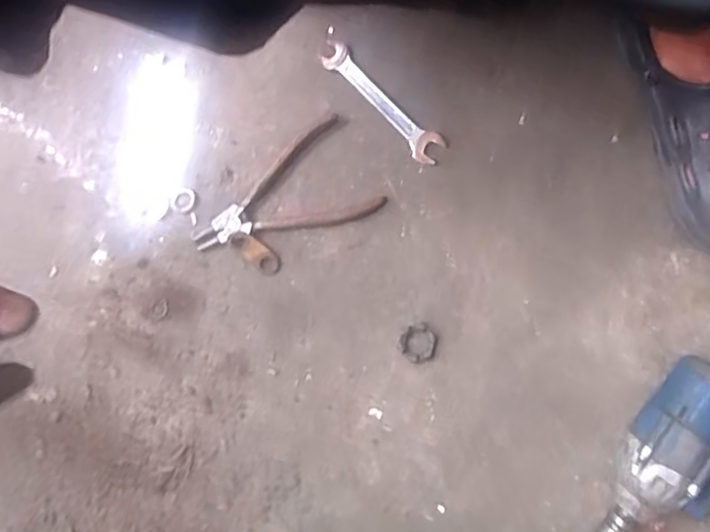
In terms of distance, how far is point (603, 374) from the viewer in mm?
489

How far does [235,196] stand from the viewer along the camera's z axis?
0.547m

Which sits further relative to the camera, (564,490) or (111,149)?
(111,149)

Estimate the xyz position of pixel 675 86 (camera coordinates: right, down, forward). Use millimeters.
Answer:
(251, -139, 437)

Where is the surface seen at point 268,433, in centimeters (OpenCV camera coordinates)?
(-6.4, 12.9, 53.4)

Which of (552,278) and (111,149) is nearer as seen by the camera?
(552,278)

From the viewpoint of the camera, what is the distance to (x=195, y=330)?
1.804ft

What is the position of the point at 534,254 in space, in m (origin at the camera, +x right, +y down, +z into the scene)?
(0.152, -0.009, 0.509)

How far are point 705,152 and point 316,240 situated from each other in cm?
32.2

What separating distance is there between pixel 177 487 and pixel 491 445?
0.246m

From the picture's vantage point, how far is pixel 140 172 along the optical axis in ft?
1.860

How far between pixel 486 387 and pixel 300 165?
24.3 cm

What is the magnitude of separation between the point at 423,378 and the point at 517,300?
9.9 centimetres

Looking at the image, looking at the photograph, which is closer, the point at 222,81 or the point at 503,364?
the point at 503,364

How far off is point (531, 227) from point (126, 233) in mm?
345

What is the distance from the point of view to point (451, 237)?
52.3 cm

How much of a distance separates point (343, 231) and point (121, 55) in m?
0.260

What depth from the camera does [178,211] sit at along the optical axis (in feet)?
1.823

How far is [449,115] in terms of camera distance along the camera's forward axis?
1.698ft

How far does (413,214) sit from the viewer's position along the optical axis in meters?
0.527

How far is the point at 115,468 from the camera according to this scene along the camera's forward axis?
544mm
